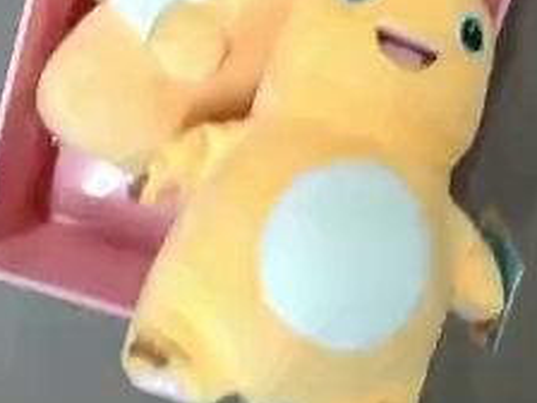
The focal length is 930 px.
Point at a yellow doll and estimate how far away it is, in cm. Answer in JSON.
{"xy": [320, 250], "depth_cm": 40.2}
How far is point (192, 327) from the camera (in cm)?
41.8
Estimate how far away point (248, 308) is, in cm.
40.6
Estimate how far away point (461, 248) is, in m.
0.463
